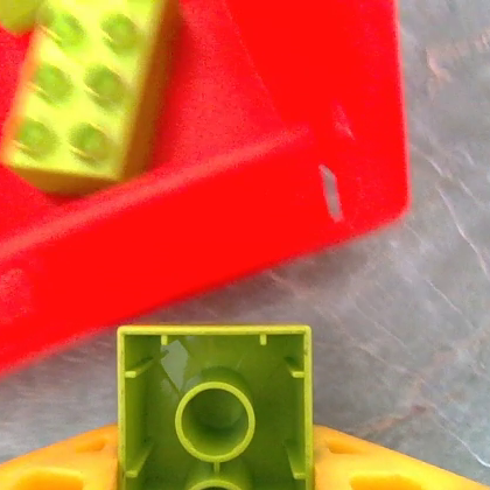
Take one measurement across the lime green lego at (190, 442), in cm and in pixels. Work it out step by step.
Actual size ≈ 3.2 cm
Endpoints: (119, 442), (312, 442)
Apparent size = 312 − 119 = 193 px
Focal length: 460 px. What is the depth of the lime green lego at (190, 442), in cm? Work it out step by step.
Distance from the camera = focal length × actual size / apparent size = 460 × 3.2 / 193 = 7.6 cm
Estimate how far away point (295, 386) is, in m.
0.085
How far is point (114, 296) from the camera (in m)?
0.095
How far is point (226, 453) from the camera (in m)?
0.077
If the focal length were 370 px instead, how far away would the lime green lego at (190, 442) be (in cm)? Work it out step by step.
Distance from the camera = focal length × actual size / apparent size = 370 × 3.2 / 193 = 6.1 cm
